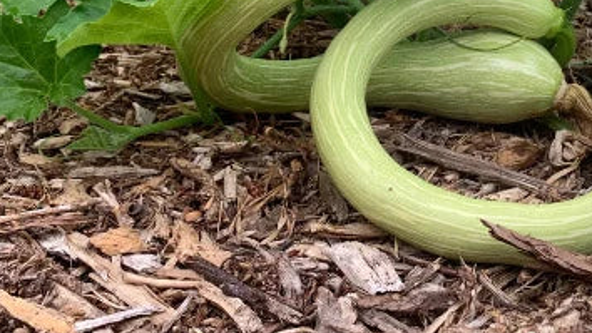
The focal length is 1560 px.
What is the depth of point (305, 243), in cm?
116.0
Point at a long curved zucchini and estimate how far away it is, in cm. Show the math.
Position in the image: (403, 71)
Opposite edges: (189, 10), (551, 54)
Apparent span = √((551 - 189)² + (54 - 10)²) = 365 px
Real span ≈ 29.1 cm
Depth = focal length · real span / apparent span = 1560 · 29.1 / 365 = 124.4 cm
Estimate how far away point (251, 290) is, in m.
1.11
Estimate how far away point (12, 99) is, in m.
1.17
